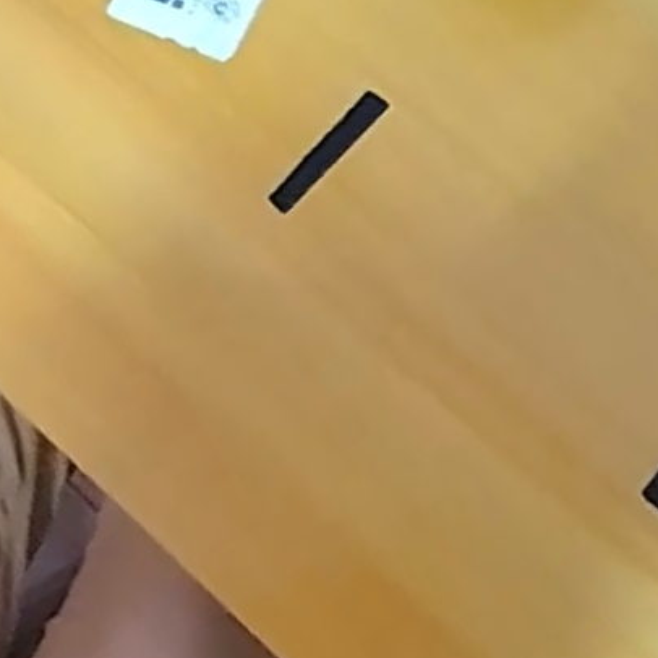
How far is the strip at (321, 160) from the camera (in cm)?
37.4
